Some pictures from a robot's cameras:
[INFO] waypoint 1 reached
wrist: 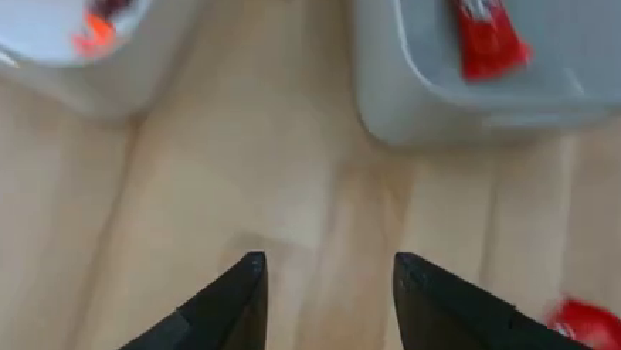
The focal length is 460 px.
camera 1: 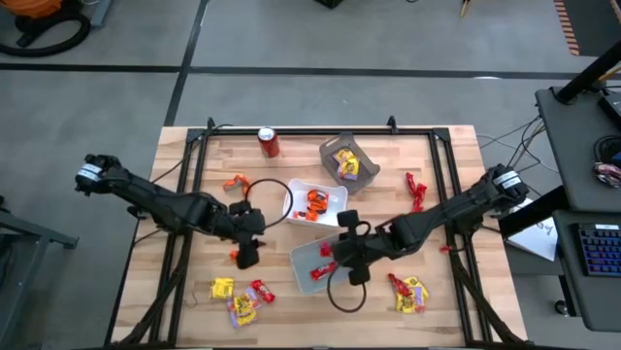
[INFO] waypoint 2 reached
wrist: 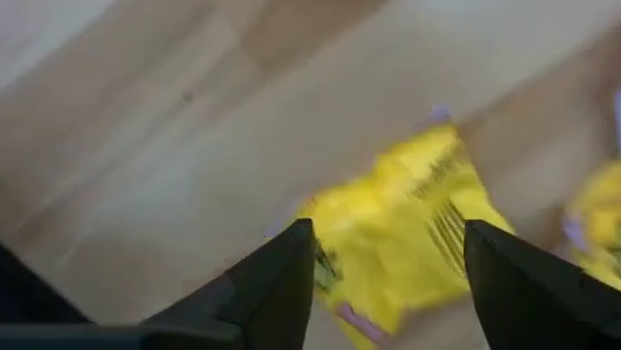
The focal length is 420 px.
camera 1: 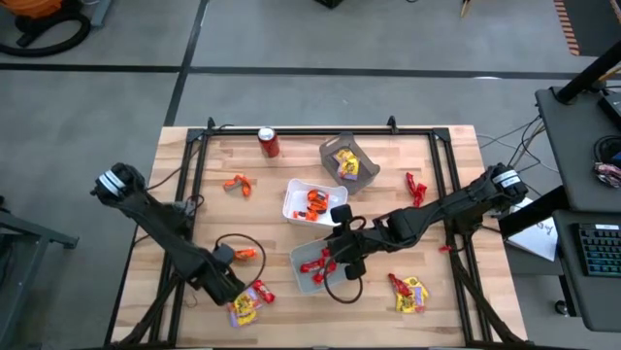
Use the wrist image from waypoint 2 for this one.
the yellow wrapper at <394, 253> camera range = 5 inches
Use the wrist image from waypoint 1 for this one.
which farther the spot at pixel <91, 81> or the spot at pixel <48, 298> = The spot at pixel <48, 298>
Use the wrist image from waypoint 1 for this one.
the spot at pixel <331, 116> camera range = 10 inches
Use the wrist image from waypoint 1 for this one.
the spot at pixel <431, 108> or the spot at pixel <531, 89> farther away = The spot at pixel <531, 89>
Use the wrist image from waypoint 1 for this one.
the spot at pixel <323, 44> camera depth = 10 inches
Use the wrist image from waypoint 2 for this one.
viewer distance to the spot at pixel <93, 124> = 6 inches
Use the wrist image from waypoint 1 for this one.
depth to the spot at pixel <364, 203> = 9 inches
